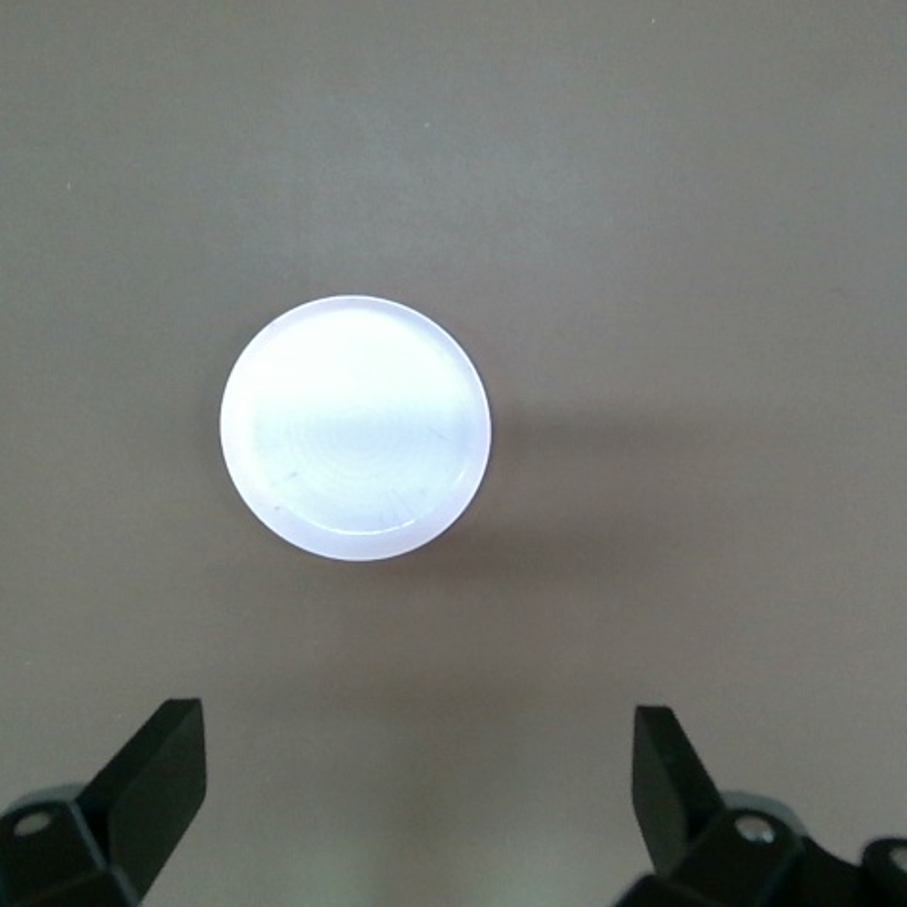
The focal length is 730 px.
1. Sideways adjustment for the pale pink plate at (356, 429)? Report lengths in cm.
left 6.8
2. up or down in the cam view to aim at the pale pink plate
up
3. how far till the fingertips are even with the pale pink plate
Report lengths in cm.
35.5
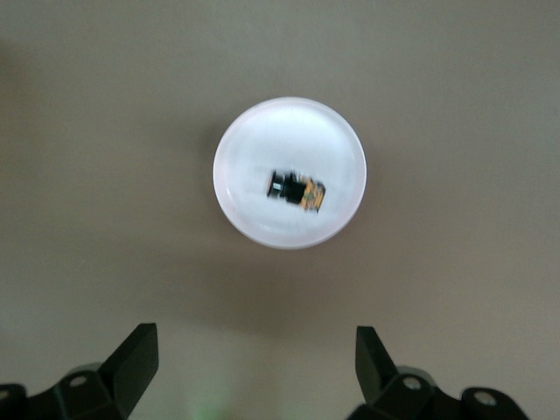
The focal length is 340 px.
4. Sideways adjustment for the switch at (297, 190)? Report lengths in cm.
right 3.2
5. up or down in the cam view to aim at the plate at (254, 145)
up
6. how far till the fingertips are even with the plate at (254, 145)
Report lengths in cm.
25.6
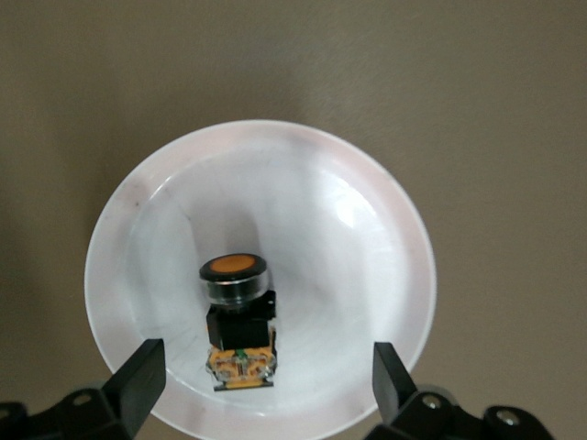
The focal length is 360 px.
7. Sideways adjustment for the plate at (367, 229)? Report lengths in cm.
right 5.0
8. up or down in the cam view to aim at the plate
up
9. how far till the fingertips are even with the switch
Report lengths in cm.
1.3
